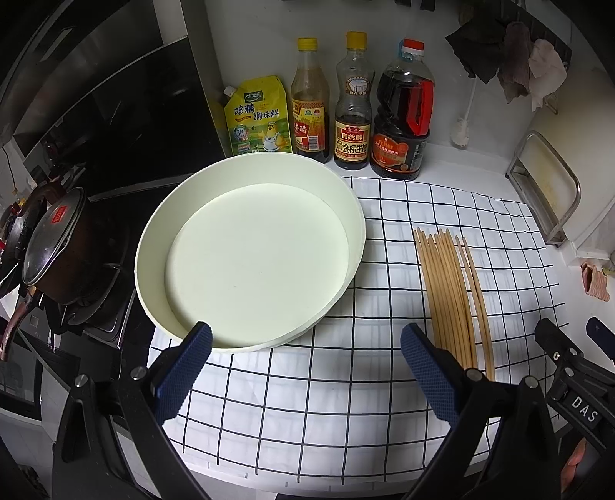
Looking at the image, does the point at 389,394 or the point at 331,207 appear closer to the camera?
the point at 389,394

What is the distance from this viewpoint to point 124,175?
0.438m

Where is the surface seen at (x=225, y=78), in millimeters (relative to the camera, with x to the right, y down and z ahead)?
(-156, -344, 334)

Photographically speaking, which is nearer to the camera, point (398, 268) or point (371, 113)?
point (398, 268)

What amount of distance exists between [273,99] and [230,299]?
0.362m

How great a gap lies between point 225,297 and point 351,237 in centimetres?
17.2

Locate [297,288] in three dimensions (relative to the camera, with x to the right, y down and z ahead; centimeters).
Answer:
(-1.1, 3.5, 27.5)

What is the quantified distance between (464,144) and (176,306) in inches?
23.81

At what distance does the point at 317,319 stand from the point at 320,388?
0.100 metres

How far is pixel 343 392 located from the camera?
9.01 inches

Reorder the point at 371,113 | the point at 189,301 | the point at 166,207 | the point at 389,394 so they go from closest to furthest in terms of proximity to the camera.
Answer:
the point at 389,394 < the point at 189,301 < the point at 166,207 < the point at 371,113

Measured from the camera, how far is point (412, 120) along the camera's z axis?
298 millimetres

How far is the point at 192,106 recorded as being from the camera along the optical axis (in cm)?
31.0

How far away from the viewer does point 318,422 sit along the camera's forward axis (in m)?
0.211

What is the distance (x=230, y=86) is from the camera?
344 mm

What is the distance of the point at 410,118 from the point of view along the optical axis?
297 millimetres

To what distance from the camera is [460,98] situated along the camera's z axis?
1.009ft

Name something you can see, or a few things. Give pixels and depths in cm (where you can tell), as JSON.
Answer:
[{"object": "round white tray", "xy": [250, 262], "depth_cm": 29.7}, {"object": "lidded pot", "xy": [50, 246]}, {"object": "yellow seasoning pouch", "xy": [260, 115], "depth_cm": 39.1}]
